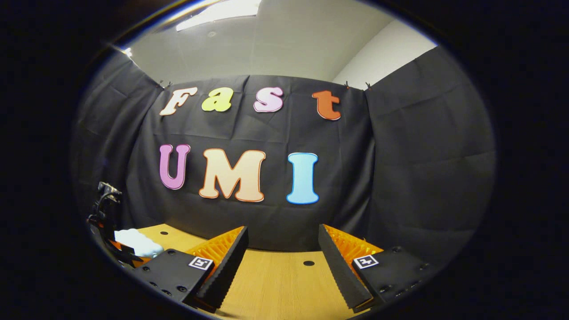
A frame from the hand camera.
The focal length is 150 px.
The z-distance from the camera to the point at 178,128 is 0.748 metres.
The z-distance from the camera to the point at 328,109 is 0.804 metres.
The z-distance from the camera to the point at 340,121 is 0.786 metres.
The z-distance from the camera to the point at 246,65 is 1.723 metres.
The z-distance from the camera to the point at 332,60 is 1.448 metres.
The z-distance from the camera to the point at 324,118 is 0.786 metres.
